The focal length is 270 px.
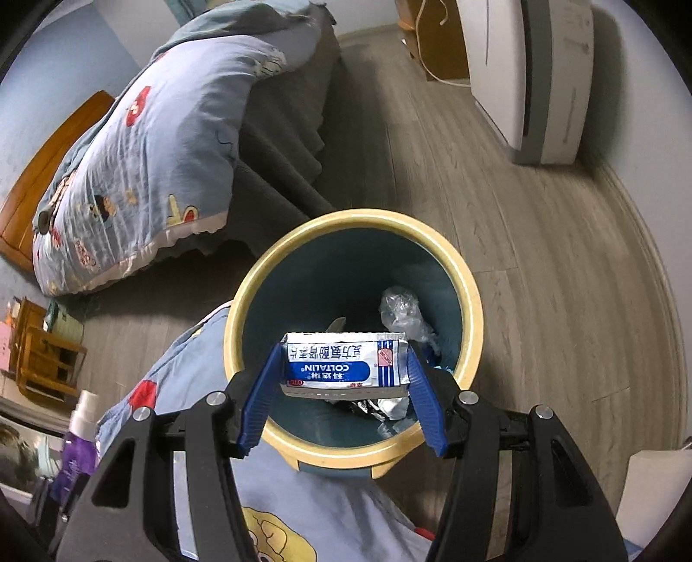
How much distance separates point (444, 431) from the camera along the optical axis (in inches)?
2.50

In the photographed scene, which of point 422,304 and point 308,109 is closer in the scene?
point 422,304

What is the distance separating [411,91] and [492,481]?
1.227 m

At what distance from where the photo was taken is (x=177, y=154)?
0.741 ft

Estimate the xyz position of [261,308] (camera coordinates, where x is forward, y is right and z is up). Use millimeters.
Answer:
(312, -98, -30)

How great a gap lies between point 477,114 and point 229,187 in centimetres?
87.4

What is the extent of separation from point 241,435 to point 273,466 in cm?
22.0

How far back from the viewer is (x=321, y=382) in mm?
112

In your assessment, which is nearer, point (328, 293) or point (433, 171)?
point (328, 293)

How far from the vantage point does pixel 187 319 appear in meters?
0.691

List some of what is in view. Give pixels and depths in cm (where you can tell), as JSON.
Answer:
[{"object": "small wooden chair", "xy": [39, 363]}, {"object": "purple bottle", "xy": [80, 450]}, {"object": "white appliance", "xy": [545, 78]}, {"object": "bed", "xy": [143, 143], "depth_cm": 25.9}, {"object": "yellow-rimmed teal trash bin", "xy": [472, 303], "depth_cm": 20.5}]

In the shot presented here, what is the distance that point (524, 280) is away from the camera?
44.0 centimetres

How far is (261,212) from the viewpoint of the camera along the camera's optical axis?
427 mm

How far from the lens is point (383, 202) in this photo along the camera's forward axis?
2.095ft

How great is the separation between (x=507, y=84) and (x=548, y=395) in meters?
0.679

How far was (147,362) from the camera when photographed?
685 mm

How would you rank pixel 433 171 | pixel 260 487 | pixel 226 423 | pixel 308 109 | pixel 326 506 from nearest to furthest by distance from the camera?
pixel 226 423 → pixel 326 506 → pixel 260 487 → pixel 308 109 → pixel 433 171

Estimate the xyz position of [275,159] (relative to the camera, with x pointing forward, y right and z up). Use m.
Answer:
(0.386, -0.107, 0.200)
